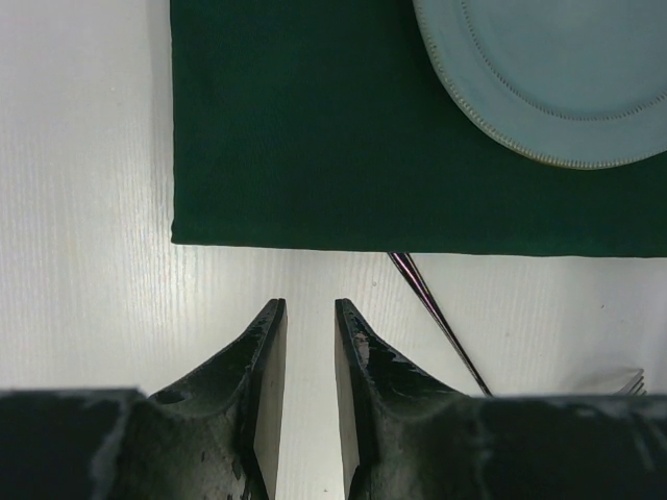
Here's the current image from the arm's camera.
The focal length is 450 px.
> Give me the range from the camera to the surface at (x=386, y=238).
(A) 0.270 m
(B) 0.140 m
(A)
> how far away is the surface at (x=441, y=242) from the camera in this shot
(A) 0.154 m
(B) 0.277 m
(B)
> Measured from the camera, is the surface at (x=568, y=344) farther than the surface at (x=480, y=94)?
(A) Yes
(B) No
(A)
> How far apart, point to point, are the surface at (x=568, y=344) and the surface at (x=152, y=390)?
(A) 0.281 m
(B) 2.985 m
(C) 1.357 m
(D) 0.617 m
(A)
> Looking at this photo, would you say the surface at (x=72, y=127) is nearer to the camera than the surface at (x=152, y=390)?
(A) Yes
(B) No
(A)
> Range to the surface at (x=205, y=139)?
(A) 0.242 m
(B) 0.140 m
(A)
